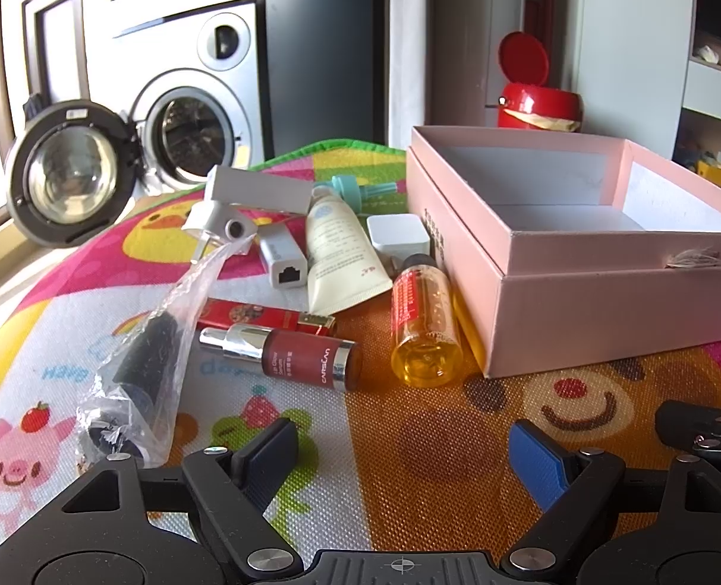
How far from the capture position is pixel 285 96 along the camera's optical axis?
120.8 cm

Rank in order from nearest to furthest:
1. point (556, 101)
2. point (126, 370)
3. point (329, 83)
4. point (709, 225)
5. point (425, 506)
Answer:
point (425, 506) → point (126, 370) → point (709, 225) → point (556, 101) → point (329, 83)

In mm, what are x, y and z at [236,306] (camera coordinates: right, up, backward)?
(-64, -7, -225)

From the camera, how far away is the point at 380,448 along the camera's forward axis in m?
0.16

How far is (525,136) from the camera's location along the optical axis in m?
0.33

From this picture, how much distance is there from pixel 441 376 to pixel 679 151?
2.01 metres

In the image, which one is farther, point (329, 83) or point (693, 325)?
point (329, 83)

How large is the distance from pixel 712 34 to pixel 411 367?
194.3 cm

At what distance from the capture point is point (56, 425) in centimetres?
16.3

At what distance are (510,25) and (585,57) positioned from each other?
1.111 feet

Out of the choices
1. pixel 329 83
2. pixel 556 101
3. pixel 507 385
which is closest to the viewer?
pixel 507 385

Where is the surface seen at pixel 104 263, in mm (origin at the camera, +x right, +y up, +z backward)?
(-191, 24, -291)

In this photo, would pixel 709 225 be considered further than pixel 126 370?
Yes

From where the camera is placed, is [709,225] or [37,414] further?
[709,225]

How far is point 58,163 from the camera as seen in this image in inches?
49.16

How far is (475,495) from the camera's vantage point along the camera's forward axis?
139 mm

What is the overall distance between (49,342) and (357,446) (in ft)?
0.63

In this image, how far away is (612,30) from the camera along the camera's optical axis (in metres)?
1.20

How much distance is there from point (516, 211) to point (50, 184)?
154.5cm

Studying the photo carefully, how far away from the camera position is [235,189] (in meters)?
0.28

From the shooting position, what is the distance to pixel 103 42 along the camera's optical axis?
4.060 feet

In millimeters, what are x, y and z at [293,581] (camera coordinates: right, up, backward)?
(-11, -41, -54)

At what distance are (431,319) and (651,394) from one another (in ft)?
0.36
